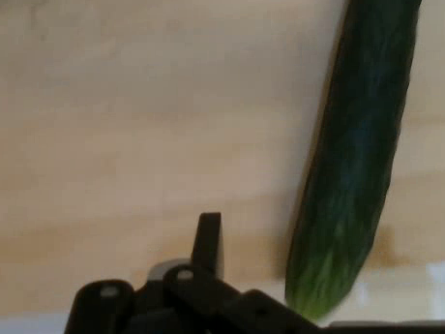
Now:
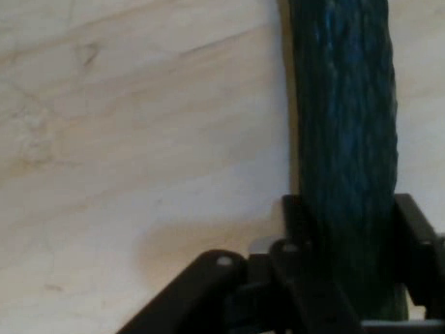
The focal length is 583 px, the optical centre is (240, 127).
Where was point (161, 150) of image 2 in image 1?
out of view
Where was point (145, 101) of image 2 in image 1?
out of view
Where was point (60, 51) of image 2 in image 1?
out of view
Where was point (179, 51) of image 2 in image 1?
out of view
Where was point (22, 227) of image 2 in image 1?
out of view
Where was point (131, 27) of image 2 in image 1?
out of view
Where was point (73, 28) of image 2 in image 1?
out of view
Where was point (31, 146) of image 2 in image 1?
out of view
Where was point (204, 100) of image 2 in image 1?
out of view
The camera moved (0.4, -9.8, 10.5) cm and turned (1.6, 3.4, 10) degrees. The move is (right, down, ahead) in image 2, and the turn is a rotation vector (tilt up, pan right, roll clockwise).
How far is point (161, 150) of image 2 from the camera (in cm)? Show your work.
Same point in image 1: out of view, so can't triangulate
Depth: about 21.8 cm
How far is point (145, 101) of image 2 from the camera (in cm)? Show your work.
Same point in image 1: out of view, so can't triangulate
Depth: about 22.2 cm
